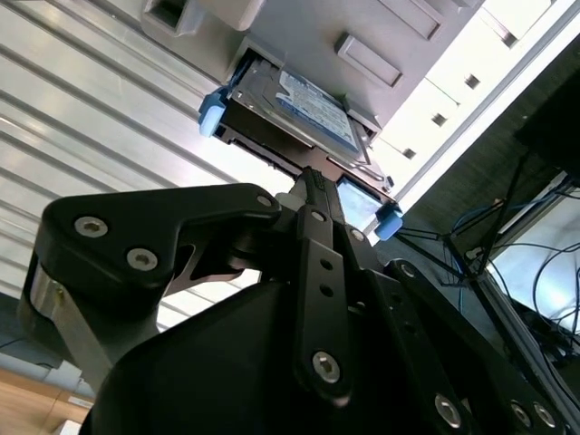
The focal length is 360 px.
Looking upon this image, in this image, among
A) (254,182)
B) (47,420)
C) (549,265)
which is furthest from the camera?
(549,265)

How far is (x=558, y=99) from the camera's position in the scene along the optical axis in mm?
1066

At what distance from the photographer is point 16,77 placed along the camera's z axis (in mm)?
310

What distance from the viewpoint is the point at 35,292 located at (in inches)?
3.11

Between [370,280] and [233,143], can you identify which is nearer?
[370,280]

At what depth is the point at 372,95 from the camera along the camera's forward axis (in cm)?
30.4

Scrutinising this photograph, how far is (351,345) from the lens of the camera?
0.072m

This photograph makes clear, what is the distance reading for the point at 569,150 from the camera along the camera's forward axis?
97.4 cm

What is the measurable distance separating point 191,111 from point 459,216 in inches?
48.78

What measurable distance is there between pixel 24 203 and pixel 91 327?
0.391 metres

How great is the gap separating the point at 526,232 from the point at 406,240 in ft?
1.337

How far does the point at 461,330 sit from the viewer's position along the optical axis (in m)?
0.097

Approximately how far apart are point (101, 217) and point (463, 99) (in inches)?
12.72

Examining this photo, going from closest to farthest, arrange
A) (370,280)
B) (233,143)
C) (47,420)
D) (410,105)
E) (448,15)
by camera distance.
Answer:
(370,280) < (233,143) < (448,15) < (410,105) < (47,420)

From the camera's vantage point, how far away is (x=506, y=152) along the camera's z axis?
1.191m

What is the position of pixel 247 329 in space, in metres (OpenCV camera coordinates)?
(-0.008, 0.023, 0.073)

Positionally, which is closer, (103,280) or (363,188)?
(103,280)

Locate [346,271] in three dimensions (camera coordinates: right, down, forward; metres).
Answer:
(0.017, 0.017, 0.108)

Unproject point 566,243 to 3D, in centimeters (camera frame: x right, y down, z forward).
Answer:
(95.9, 9.6, 122.4)

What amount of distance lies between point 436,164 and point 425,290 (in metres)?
0.267

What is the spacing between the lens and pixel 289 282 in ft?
0.307

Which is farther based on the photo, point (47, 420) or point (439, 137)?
point (47, 420)

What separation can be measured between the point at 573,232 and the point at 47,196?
1.474m
